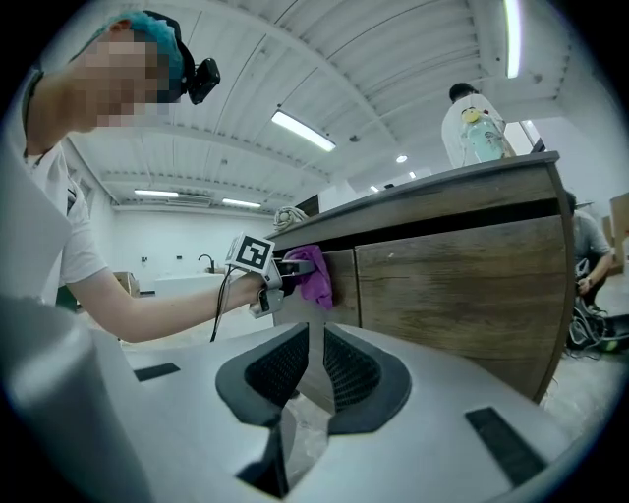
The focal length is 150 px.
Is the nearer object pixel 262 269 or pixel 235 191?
pixel 262 269

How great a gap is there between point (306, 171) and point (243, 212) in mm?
2964

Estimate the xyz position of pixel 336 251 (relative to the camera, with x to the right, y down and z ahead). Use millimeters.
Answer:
(47, 1, 339)

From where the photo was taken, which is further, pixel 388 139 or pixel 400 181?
pixel 400 181

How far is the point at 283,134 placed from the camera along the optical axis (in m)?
2.22

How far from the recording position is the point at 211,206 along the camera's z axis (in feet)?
13.65

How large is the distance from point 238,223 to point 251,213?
1.951 ft

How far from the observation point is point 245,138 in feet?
7.00

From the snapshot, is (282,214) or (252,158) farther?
(252,158)

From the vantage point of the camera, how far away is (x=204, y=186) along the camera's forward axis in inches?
121.70

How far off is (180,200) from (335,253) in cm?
507.8

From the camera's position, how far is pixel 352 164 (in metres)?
3.24

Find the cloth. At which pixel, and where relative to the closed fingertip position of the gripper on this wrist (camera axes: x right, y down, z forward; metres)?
(315,275), offset (0.006, 0.007, 0.244)

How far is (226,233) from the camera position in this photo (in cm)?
466.0

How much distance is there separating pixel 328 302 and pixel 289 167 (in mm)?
3357

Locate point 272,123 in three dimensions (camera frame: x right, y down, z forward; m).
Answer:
(-0.706, -2.063, 1.931)

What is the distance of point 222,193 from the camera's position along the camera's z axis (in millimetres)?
3633

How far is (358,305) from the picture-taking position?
300 mm
